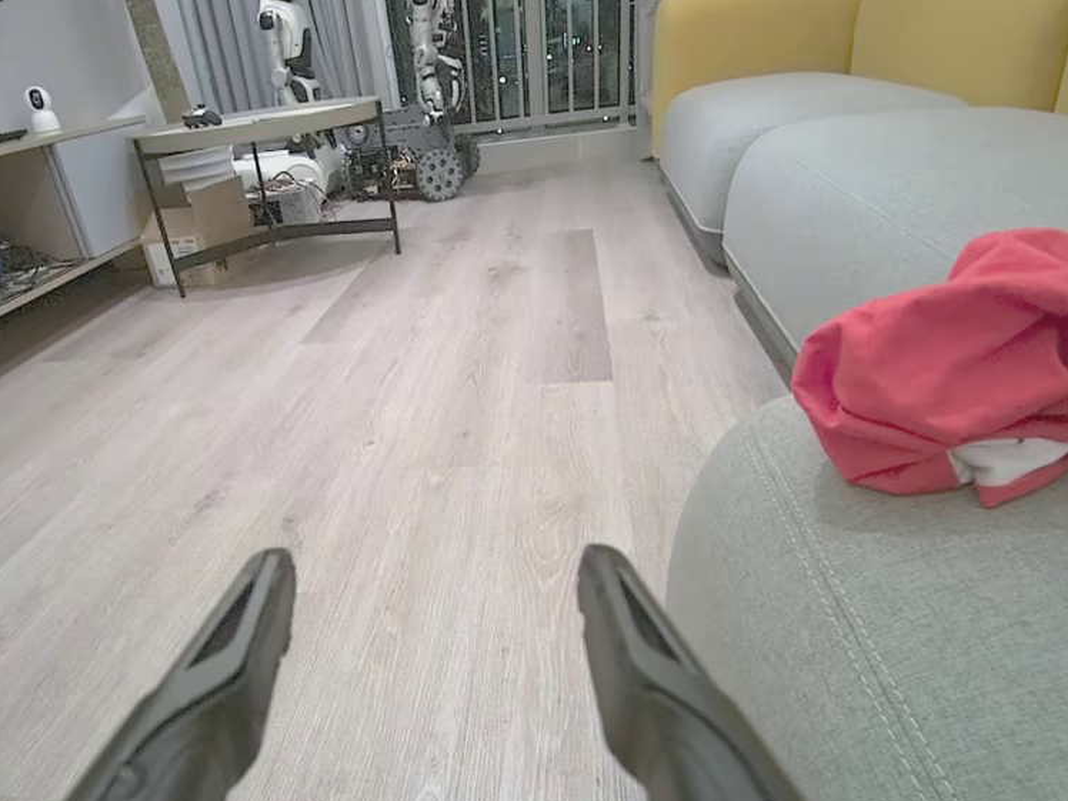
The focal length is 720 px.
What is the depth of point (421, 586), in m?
0.915
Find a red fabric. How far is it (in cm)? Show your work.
Location: (1024, 350)
Edges: (1012, 232), (1033, 438)
Size in pixels = sqrt((1033 - 1012)**2 + (438 - 232)**2) = 207 px
True size ~ 9.3 cm
Depth = focal length * true size / size in pixels = 720 * 9.3 / 207 = 32.3 cm
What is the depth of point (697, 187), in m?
1.857
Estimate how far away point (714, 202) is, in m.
1.736
